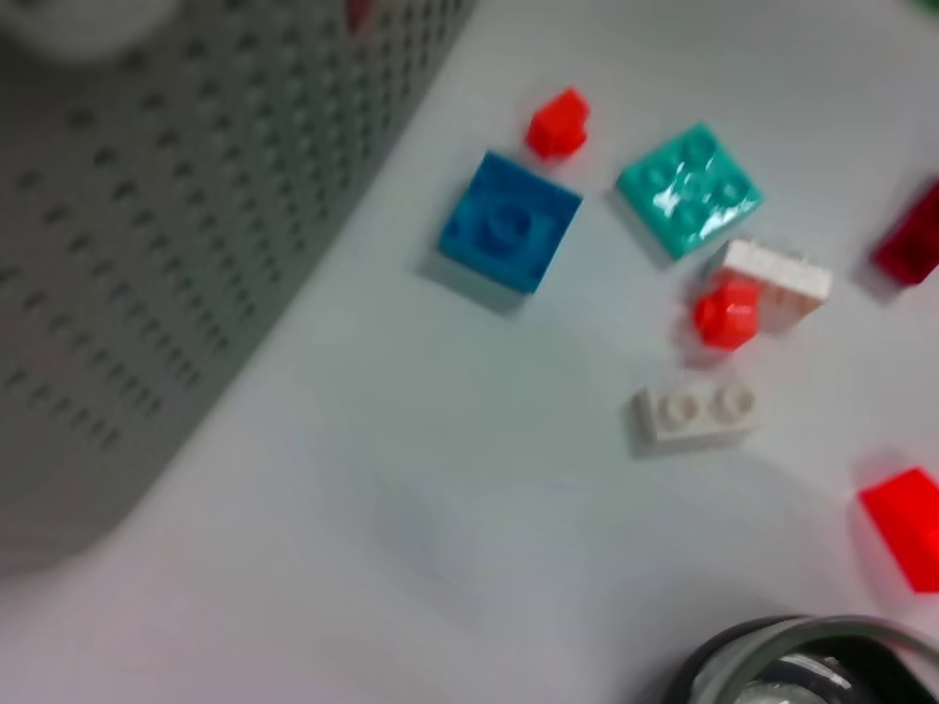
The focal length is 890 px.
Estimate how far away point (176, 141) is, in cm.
13.7
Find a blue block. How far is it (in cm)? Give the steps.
Position in the image: (509, 220)
Endpoints: (483, 273), (533, 175)
Size in pixels = sqrt((533 - 483)**2 + (273 - 175)**2) = 110 px
Real size ~ 3.3 cm
Depth = focal length * real size / size in pixels = 890 * 3.3 / 110 = 26.7 cm
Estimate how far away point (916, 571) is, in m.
0.244
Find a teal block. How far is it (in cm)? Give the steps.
Position in the image: (690, 189)
Endpoints: (645, 223), (731, 157)
Size in pixels = sqrt((731 - 645)**2 + (223 - 157)**2) = 108 px
Real size ~ 3.3 cm
Depth = focal length * real size / size in pixels = 890 * 3.3 / 108 = 27.2 cm
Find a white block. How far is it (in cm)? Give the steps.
Position in the image: (706, 414)
Endpoints: (643, 422), (756, 407)
Size in pixels = sqrt((756 - 643)**2 + (422 - 407)**2) = 114 px
Real size ~ 3.1 cm
Depth = focal length * real size / size in pixels = 890 * 3.1 / 114 = 24.2 cm
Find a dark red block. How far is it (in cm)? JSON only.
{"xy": [907, 255], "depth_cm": 27.0}
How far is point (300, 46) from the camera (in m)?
0.158
